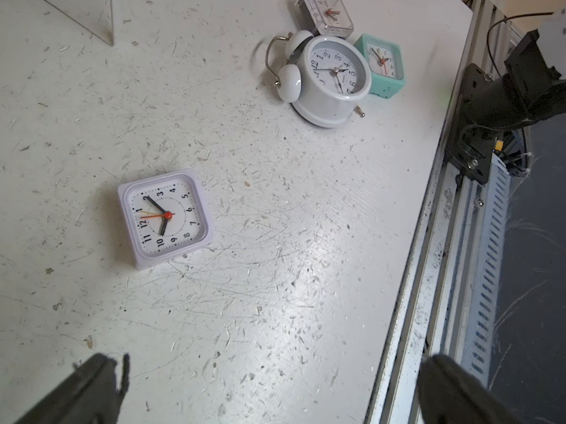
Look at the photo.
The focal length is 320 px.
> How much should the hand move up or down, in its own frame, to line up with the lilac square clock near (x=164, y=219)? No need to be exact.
down: 4 cm
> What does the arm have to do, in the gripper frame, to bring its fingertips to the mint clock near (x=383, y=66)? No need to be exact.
right: 14 cm, up: 3 cm and forward: 36 cm
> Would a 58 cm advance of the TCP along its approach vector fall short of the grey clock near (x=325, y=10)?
no
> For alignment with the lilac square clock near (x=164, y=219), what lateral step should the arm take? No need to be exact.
left: 8 cm
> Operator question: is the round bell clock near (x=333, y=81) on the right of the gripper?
yes
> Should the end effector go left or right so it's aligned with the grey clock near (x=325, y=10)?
right
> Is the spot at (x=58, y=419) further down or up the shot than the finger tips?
down
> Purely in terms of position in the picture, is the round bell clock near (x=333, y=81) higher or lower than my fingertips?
higher
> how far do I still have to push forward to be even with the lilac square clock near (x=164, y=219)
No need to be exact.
about 15 cm
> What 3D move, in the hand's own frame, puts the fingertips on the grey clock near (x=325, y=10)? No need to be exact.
right: 6 cm, up: 9 cm and forward: 37 cm
